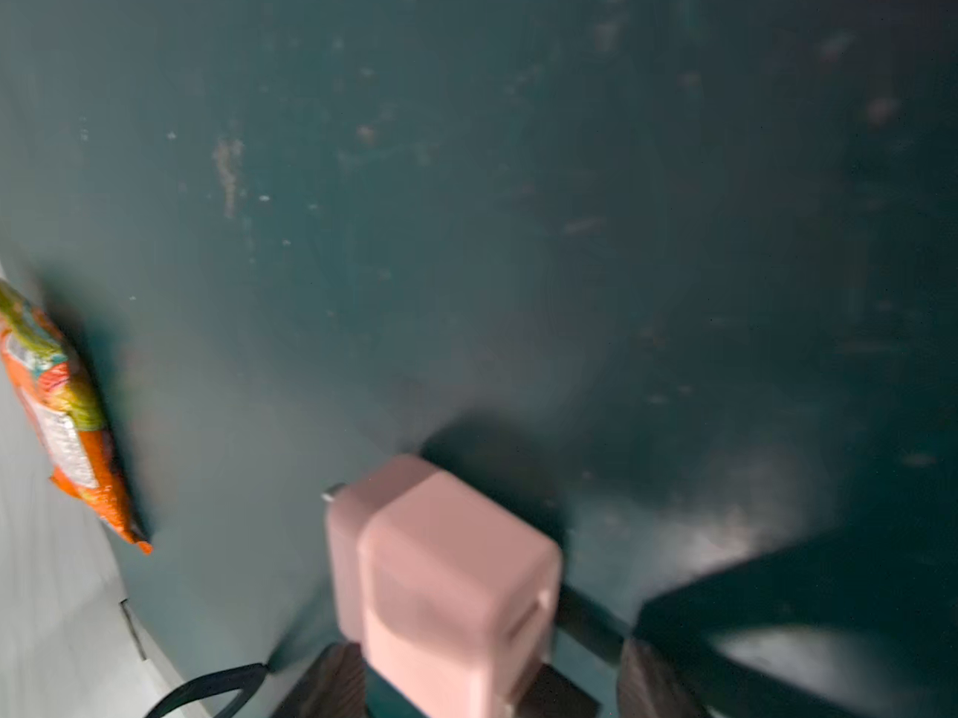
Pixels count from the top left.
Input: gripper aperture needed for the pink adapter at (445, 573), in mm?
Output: That'd be about 51 mm.
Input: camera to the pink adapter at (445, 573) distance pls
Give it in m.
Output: 0.090 m from the camera.
